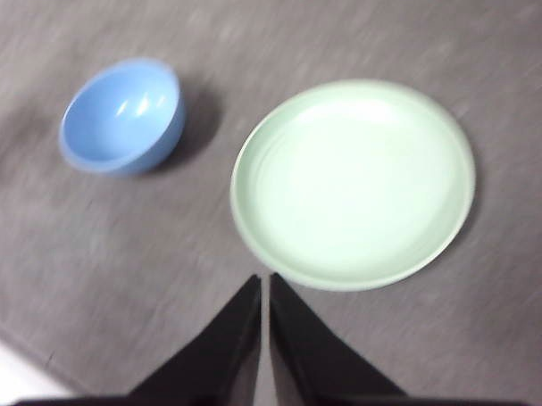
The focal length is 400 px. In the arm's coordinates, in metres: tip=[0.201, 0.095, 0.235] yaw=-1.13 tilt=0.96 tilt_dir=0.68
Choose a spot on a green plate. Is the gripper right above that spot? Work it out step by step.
Green plate: at (352, 185)
Spot straight below the gripper: (354, 377)
Error right in the picture ≈ 0.017 m
Error up in the picture ≈ 0.155 m
Picture right, in the arm's axes = (cos(yaw), sin(yaw)) = (cos(-1.13), sin(-1.13)) = (0.427, -0.904)
Picture up, in the arm's axes = (-sin(yaw), cos(yaw)) = (0.904, 0.427)
Move = error right * picture right + error up * picture up = 0.017 * (0.427, -0.904) + 0.155 * (0.904, 0.427) = (0.147, 0.051) m
Goal = tip + move = (0.201, 0.095) + (0.147, 0.051) = (0.348, 0.146) m
Length of the move = sqrt(0.147^2 + 0.051^2) = 0.156 m
Lined up (within 0.02 m)? 0.156 >= 0.02, so no
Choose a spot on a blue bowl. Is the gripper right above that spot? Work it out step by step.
Blue bowl: at (124, 120)
Spot straight below the gripper: (354, 377)
Error right in the picture ≈ -0.226 m
Error up in the picture ≈ 0.270 m
Picture right, in the arm's axes = (cos(yaw), sin(yaw)) = (cos(-1.13), sin(-1.13)) = (0.427, -0.904)
Picture up, in the arm's axes = (-sin(yaw), cos(yaw)) = (0.904, 0.427)
Move = error right * picture right + error up * picture up = -0.226 * (0.427, -0.904) + 0.270 * (0.904, 0.427) = (0.148, 0.320) m
Goal = tip + move = (0.201, 0.095) + (0.148, 0.320) = (0.349, 0.415) m
Length of the move = sqrt(0.148^2 + 0.320^2) = 0.353 m
Lined up (within 0.02 m)? 0.353 >= 0.02, so no
